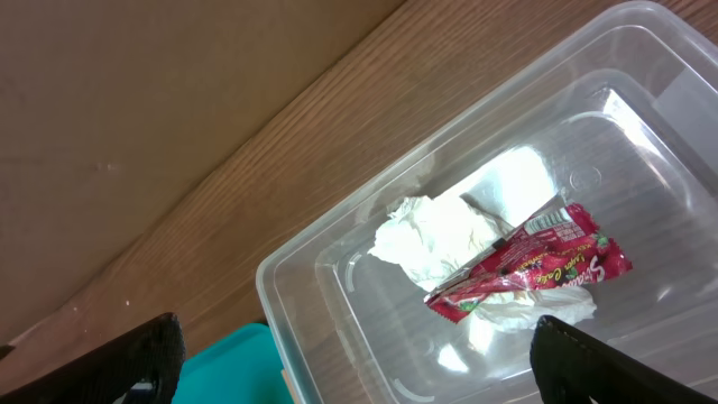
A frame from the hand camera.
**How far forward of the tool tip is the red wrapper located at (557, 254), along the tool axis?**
Approximately 13.9 cm

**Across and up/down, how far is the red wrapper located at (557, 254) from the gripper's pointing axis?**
13.6 cm right; 6.5 cm down

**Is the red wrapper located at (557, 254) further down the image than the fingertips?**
No

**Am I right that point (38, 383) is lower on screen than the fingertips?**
Yes

